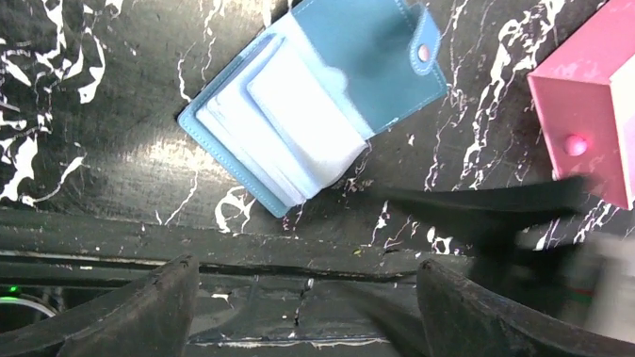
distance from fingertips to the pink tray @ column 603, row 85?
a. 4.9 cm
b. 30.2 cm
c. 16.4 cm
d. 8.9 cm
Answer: b
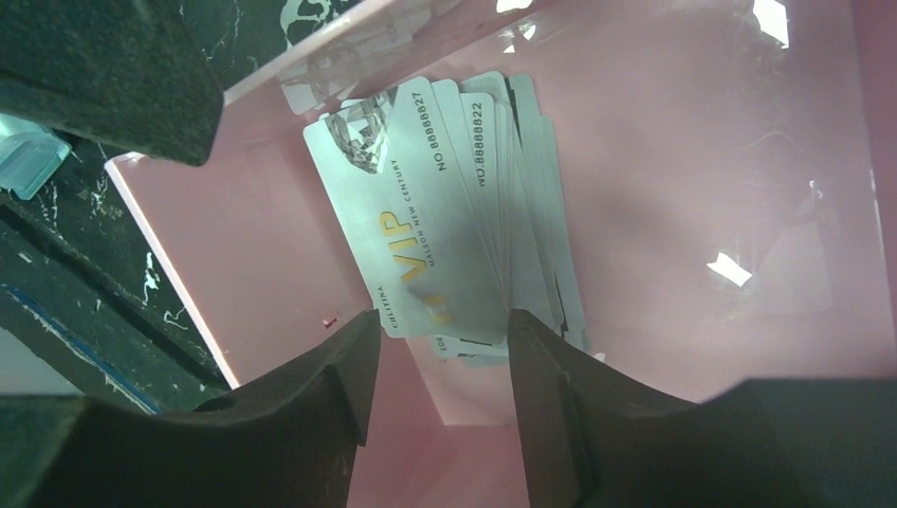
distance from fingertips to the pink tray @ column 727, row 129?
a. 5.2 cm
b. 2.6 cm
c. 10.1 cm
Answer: c
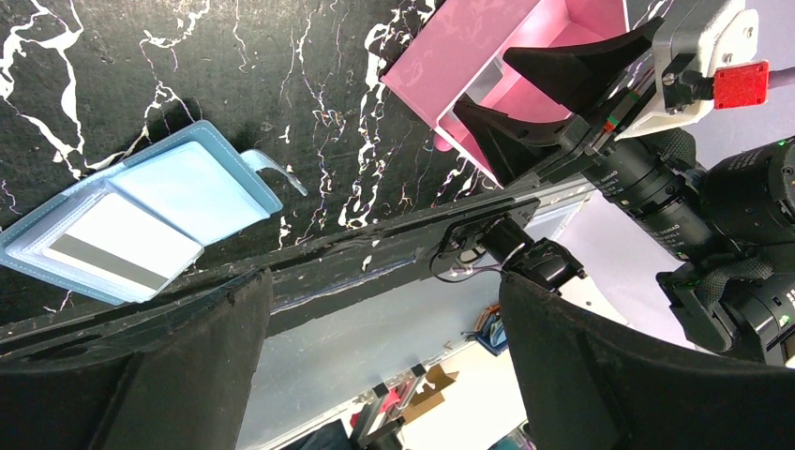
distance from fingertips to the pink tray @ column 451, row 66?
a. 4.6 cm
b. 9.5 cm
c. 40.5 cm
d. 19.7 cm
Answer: d
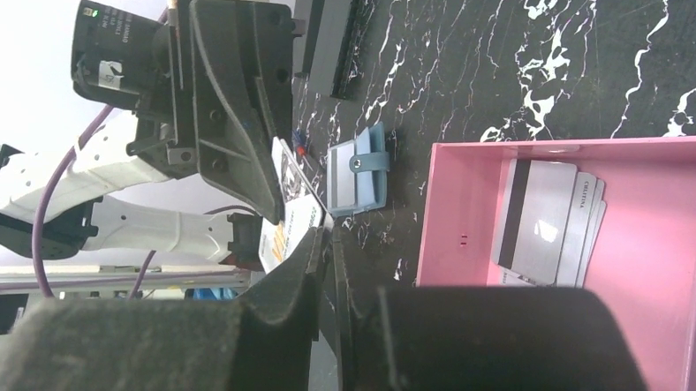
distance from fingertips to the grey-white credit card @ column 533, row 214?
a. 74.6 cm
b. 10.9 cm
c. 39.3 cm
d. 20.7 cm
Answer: d
